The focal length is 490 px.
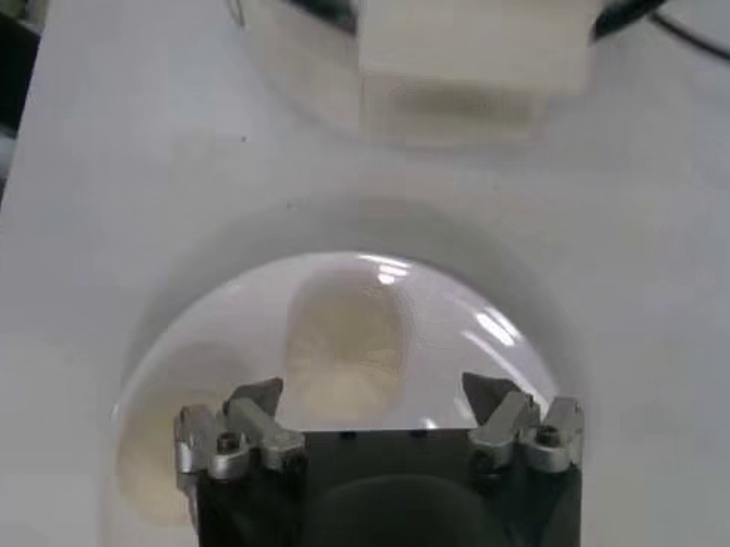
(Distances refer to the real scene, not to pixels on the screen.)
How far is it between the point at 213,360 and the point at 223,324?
0.084 feet

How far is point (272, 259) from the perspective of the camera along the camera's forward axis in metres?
0.352

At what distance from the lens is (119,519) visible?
12.20 inches

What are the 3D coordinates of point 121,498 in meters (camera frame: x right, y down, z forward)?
(-0.158, 0.146, 0.311)

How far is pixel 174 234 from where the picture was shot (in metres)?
0.350

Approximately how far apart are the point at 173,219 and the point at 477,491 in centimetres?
29.3

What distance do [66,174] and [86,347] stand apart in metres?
0.125

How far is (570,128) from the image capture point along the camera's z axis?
0.375 meters

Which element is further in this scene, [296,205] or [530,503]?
[296,205]

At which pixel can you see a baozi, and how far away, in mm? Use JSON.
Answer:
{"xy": [347, 342], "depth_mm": 338}

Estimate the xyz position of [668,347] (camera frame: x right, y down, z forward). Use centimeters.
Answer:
(22.4, 5.4, 35.9)

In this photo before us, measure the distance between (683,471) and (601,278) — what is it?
0.494ft

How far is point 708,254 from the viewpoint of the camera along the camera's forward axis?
368mm

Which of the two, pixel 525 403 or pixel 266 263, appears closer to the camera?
pixel 525 403

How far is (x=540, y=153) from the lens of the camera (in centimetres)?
37.1

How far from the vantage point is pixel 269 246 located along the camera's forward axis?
0.353 m

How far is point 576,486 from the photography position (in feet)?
0.460

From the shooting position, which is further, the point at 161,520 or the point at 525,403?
the point at 161,520
